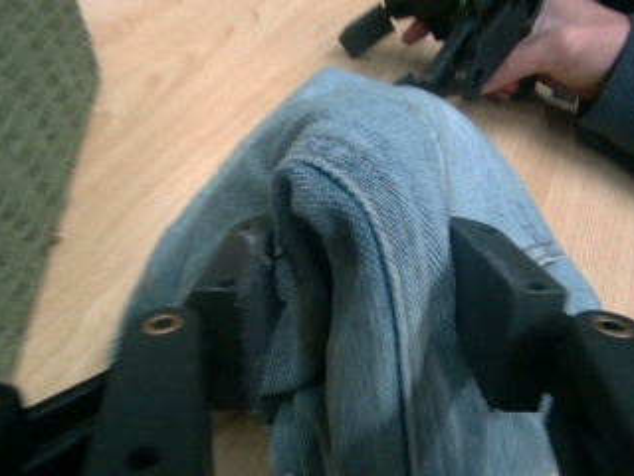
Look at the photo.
From the viewpoint of this photo, the denim at (x=367, y=258) is 84 millimetres away.
The point at (x=593, y=197) appears at a camera distance of 290 millimetres.
The distance from the point at (x=593, y=197) to the denim at (x=367, y=258) is 274 millimetres.
The picture puts the point at (x=444, y=431) at a depth of 86 millimetres.
The depth of the point at (x=92, y=56) is 271 millimetres.
From the lens, the point at (x=42, y=169) is about 206 millimetres away.
Going straight from the point at (x=42, y=169) to the point at (x=92, y=56) covers 105 millimetres.
Subtracting the depth of the point at (x=480, y=419) from that of the point at (x=36, y=133) gives 112 millimetres.
